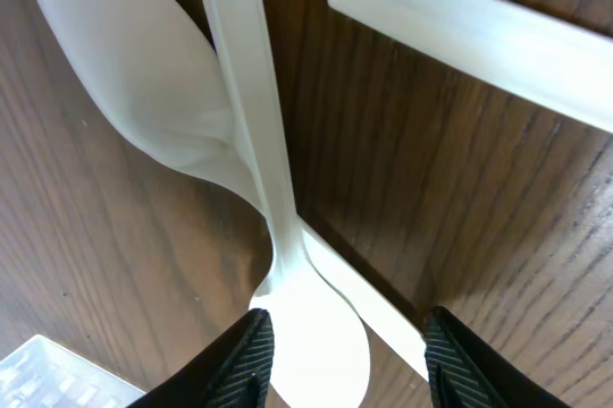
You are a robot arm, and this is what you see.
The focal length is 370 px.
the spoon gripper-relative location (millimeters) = 33 left; 53 up; 13 forward
